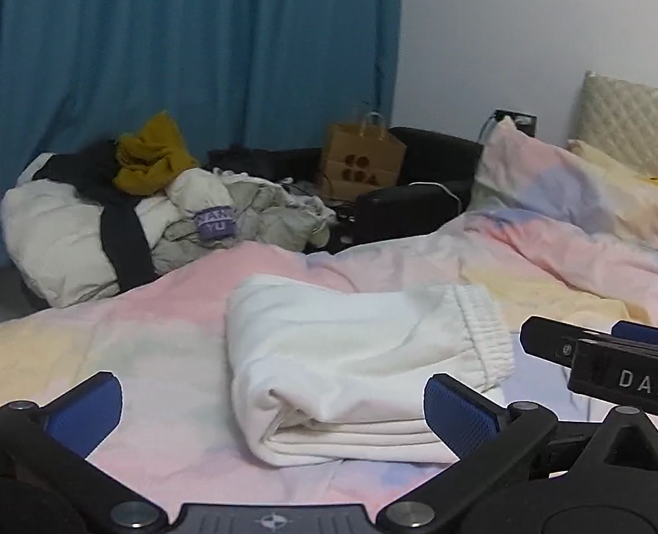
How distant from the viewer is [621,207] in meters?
1.046

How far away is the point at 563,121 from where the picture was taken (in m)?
1.616

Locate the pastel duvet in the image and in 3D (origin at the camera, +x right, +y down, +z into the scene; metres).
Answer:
(17,381), at (-0.367, 0.140, 0.465)

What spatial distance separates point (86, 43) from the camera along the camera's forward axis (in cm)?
134.2

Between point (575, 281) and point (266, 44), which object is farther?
point (266, 44)

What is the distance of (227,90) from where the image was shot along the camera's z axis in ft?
5.501

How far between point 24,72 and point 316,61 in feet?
3.689

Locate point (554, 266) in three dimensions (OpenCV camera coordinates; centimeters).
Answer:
(49.1, -0.2, 94.5)

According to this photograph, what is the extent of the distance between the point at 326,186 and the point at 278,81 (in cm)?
46.5

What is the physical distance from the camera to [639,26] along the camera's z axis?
1284mm

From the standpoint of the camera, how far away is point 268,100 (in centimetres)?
177.0

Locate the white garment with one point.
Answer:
[352,368]

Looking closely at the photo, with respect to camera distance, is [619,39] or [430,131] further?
[430,131]

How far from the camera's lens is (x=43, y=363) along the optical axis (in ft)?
1.654

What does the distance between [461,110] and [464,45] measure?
287 mm

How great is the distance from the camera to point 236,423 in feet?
1.619

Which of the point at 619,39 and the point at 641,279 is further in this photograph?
the point at 619,39

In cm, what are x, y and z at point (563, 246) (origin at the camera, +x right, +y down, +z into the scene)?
(52.9, -4.5, 97.1)

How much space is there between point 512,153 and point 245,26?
107.6cm
